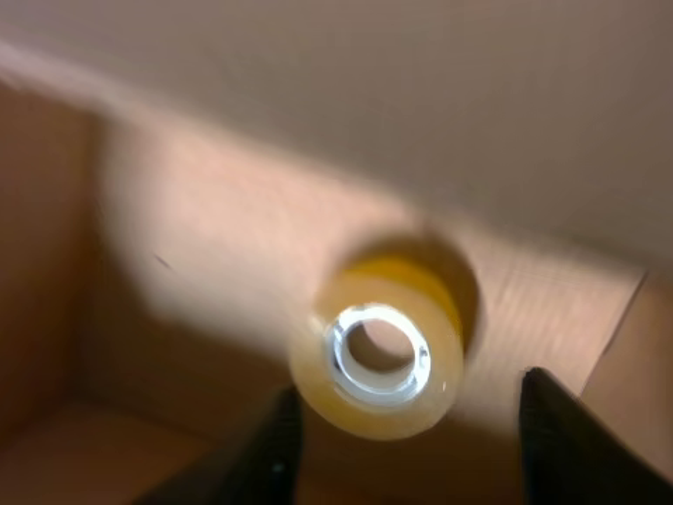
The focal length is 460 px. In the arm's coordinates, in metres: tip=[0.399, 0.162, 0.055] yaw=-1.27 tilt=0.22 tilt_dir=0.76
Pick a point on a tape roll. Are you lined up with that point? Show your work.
Tape roll: pixel (383, 406)
Where the gripper would land: (412, 327)
Gap right in the image ≈ -0.009 m
Gap up in the image ≈ -0.028 m
Image right, in the arm's axes = (cos(yaw), sin(yaw)) = (cos(-1.27), sin(-1.27)) = (0.296, -0.955)
Image up, in the arm's axes = (-sin(yaw), cos(yaw)) = (0.955, 0.296)
Move = gap right * image right + gap up * image up = -0.009 * (0.296, -0.955) + (-0.028) * (0.955, 0.296) = (-0.029, 0.000) m
New position = tip + move = (0.399, 0.162) + (-0.029, 0.000) = (0.370, 0.162) m
Distance to move = sqrt((-0.029)^2 + 0.000^2) = 0.029 m
Lined up (within 0.02 m)? 0.029 >= 0.02, so no
